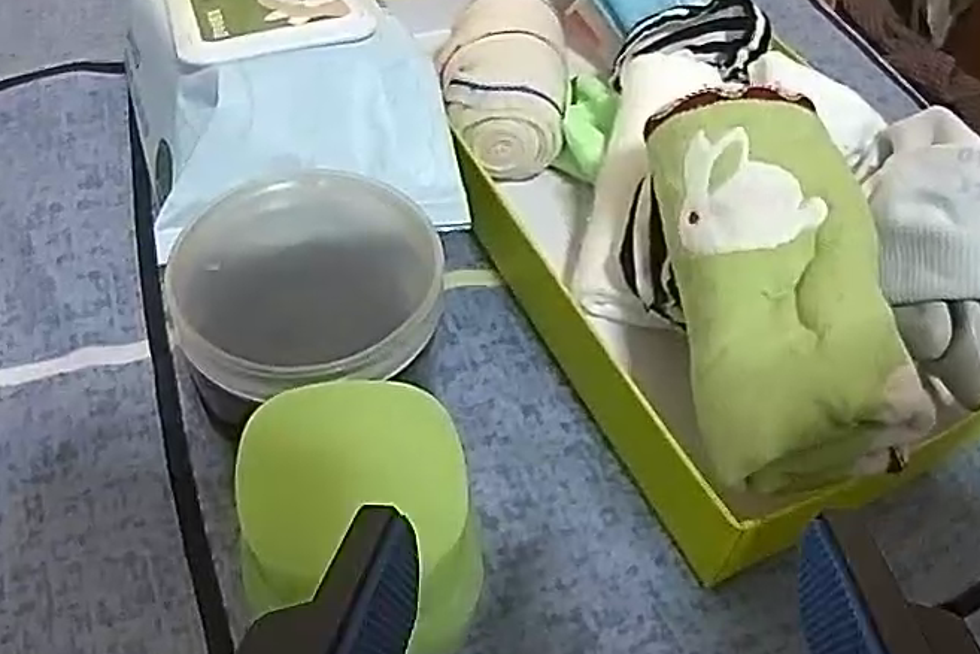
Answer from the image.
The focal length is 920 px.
Q: in the frame, does the green cloth at pixel [809, 388] sit left or right of the green lid at pixel [336, 450]?
A: Right.
Q: Given a maximum jaw aperture of 11 cm, is the green cloth at pixel [809, 388] too wide to be grasped between the jaws?
A: No.
